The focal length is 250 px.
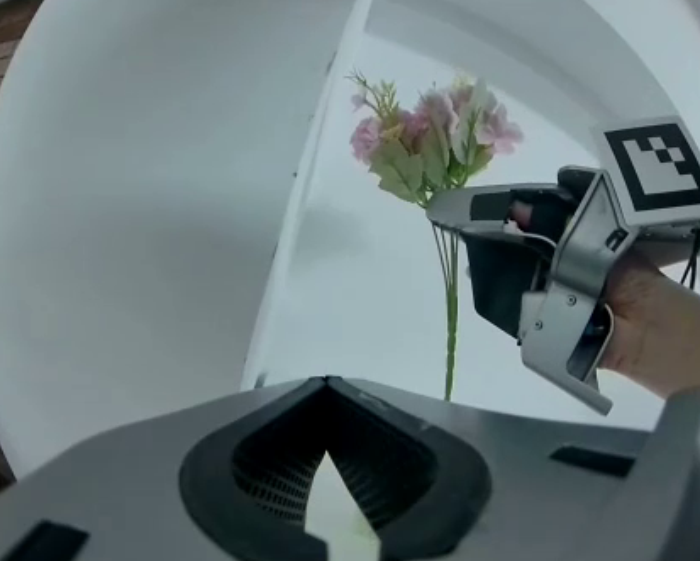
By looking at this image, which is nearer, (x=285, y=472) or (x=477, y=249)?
(x=285, y=472)

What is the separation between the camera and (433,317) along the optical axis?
1.070 ft

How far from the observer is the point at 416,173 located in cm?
19.3

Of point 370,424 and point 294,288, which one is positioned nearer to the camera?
point 370,424

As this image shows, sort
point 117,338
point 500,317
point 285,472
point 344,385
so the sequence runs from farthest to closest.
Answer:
point 117,338, point 500,317, point 344,385, point 285,472

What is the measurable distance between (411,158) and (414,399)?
0.169 metres

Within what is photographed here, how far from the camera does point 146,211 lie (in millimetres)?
235

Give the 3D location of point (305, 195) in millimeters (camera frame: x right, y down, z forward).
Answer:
(-48, -95, 273)

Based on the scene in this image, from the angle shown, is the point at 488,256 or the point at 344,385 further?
the point at 488,256

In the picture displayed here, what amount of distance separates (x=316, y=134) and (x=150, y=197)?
210 mm

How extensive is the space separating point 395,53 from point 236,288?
37.2 centimetres

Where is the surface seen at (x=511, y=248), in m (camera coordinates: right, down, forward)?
(0.104, -0.019, 0.152)

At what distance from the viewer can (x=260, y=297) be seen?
276 mm

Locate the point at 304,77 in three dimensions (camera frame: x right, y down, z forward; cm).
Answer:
(-5.0, -24.6, 25.1)

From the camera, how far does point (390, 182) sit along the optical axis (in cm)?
20.4

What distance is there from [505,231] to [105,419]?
51.5cm

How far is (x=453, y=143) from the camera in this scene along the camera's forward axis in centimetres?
17.4

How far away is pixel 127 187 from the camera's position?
0.737 ft

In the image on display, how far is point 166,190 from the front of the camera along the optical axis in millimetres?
237

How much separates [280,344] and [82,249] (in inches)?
11.33

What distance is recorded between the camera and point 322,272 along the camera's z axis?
0.289 meters

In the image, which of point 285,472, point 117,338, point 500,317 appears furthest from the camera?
point 117,338

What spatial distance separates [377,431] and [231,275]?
0.242 m
